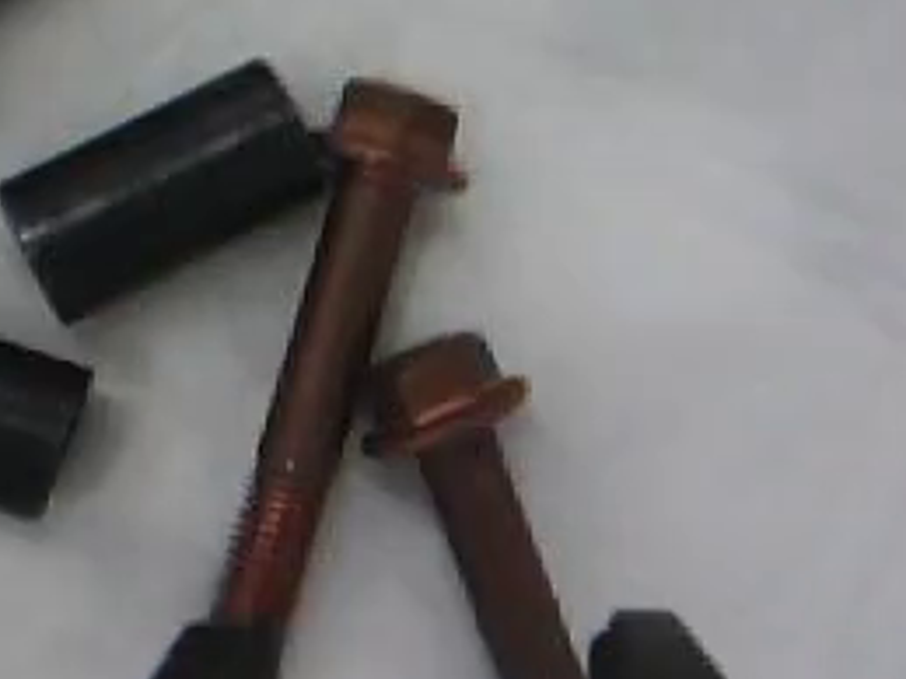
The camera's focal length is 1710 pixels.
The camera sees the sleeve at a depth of seven inches.
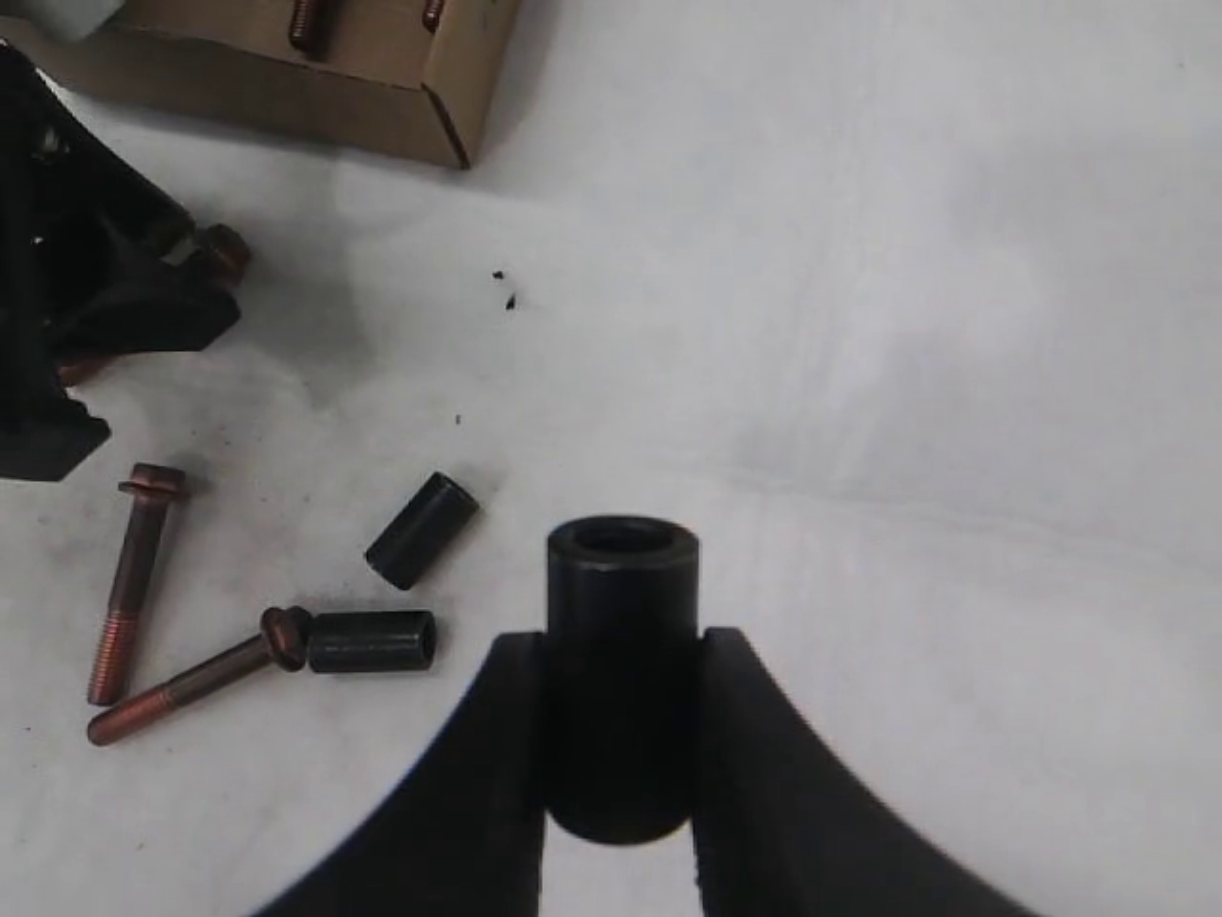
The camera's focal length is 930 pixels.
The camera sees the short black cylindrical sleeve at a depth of four inches.
